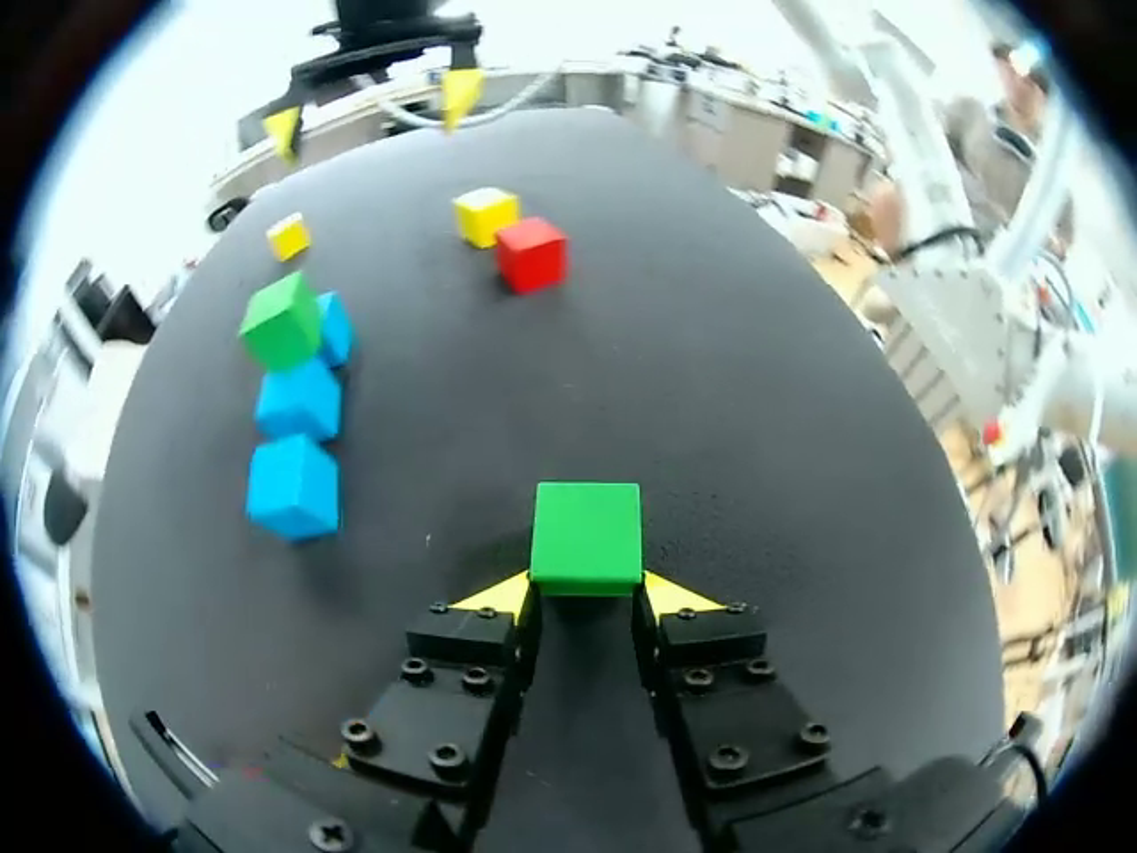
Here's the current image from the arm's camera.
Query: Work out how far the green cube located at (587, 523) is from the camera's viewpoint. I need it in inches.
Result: about 4.1 in
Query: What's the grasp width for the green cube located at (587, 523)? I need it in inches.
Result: about 1.2 in
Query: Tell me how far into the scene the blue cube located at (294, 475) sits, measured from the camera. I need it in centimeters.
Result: about 10.8 cm
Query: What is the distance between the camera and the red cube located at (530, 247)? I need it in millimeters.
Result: about 174 mm
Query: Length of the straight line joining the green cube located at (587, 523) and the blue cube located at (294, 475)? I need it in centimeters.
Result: about 11.0 cm
